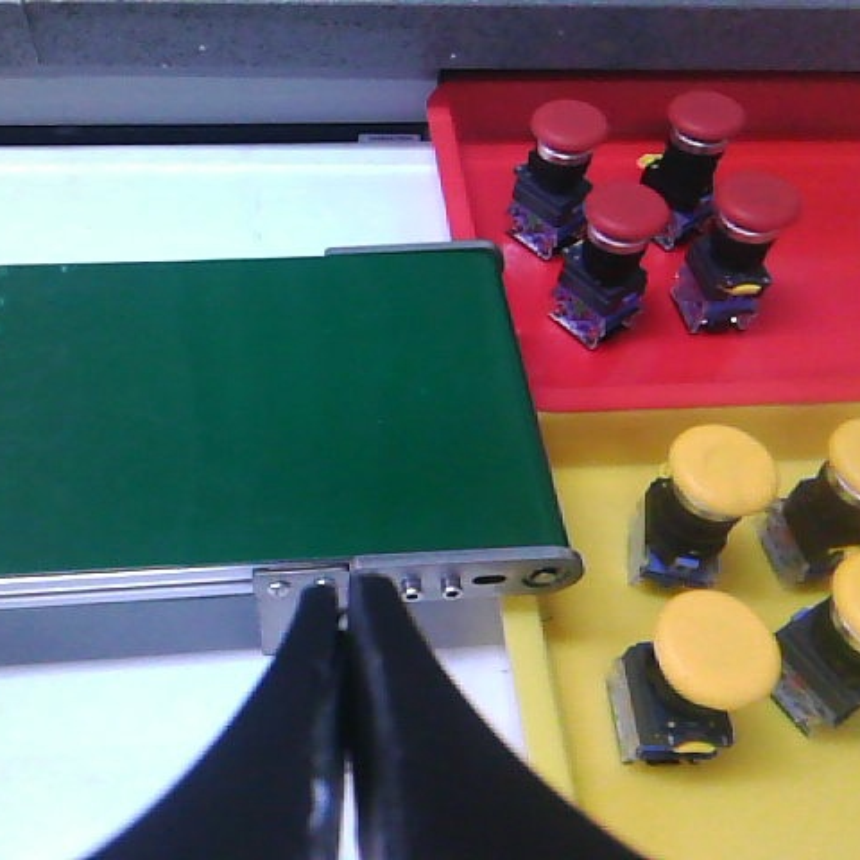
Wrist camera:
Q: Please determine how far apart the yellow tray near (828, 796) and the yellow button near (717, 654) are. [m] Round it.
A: 0.10 meters
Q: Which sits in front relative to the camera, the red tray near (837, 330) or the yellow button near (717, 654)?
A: the yellow button
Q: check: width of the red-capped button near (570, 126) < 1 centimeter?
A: no
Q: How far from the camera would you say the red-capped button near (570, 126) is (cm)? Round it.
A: 43 centimeters
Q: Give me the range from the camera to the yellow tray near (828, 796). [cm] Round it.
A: 32 centimeters
